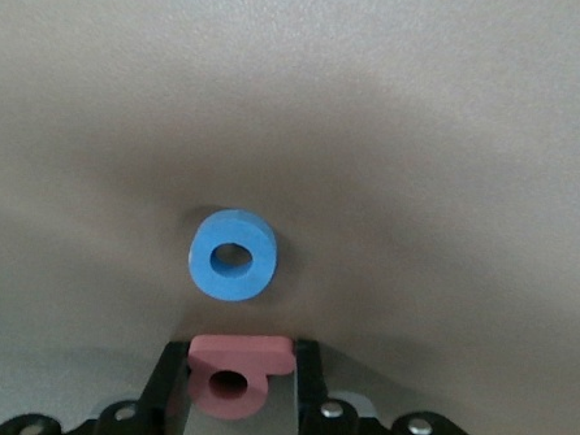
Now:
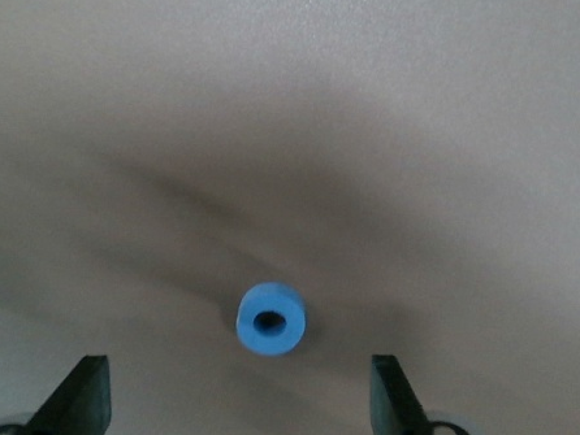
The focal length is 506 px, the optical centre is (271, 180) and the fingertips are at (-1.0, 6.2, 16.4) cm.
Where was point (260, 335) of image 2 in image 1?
[219, 275]
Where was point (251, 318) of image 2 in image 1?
[208, 250]
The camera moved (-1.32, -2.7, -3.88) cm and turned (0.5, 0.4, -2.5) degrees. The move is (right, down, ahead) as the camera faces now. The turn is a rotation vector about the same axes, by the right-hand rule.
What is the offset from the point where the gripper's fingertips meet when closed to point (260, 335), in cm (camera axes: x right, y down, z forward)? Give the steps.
Match in image 1: (219, 275)
Lens distortion: small
Corrected for the turn = (219, 275) rotated by (-0.5, -0.4, 2.5) degrees = (211, 277)
Parallax in y = 277 − 335 = -58 px
Pixels from centre = 277 − 180 = 97 px
Depth = (focal length × move down − pixels from centre × move ahead) / parallax = (506 × (-2.7) − 97 × (-3.88)) / (-58) = (-1366.2 − (-376.36)) / (-58) = -989.84 / (-58) = 17.1 cm
Right of the camera = (x − centre x) × depth / focal length = (260 − 271) × 17.1 / 506 = -0.4 cm
Down from the camera = (y − centre y) × depth / focal length = (335 − 180) × 17.1 / 506 = 5.2 cm
From the fingertips = (right, down, depth) − fingertips = (-0.4, 5.2, 17.1) − (-1.0, 6.2, 16.4) = (0.6, -1.0, 0.7) cm
If I closed now, would that point be between the fingertips? maybe
